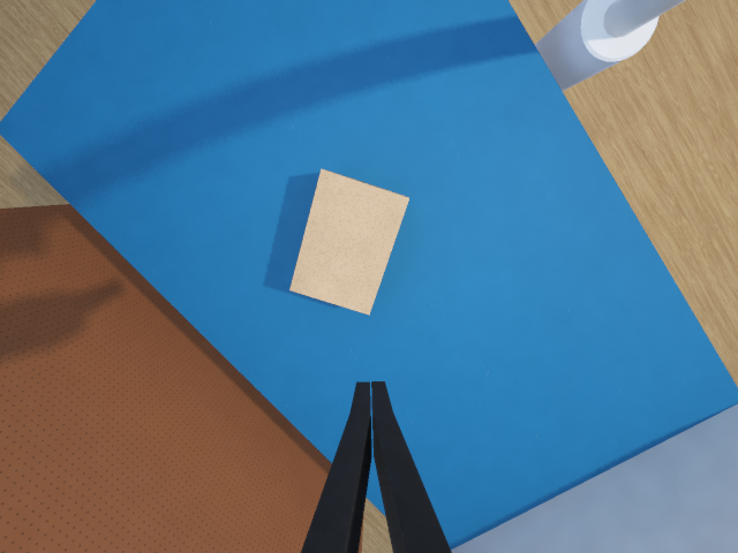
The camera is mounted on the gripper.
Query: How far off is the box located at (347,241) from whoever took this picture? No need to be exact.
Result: about 42 cm
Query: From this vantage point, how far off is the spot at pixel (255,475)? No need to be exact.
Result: about 71 cm
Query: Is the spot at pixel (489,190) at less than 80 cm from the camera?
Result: yes
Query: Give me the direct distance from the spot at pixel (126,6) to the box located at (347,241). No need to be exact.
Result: about 42 cm
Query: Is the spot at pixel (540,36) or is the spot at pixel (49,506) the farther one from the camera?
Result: the spot at pixel (540,36)
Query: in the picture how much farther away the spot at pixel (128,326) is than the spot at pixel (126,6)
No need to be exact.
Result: about 26 cm
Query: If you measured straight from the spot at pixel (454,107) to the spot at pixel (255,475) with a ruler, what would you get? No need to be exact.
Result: about 80 cm
